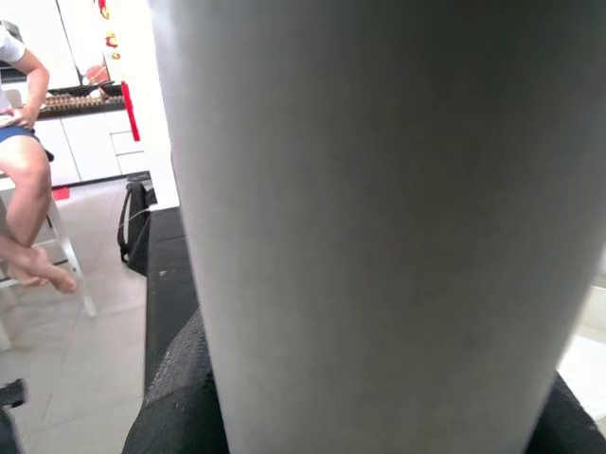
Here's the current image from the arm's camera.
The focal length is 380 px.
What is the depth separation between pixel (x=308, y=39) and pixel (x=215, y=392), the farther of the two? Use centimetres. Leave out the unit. 2
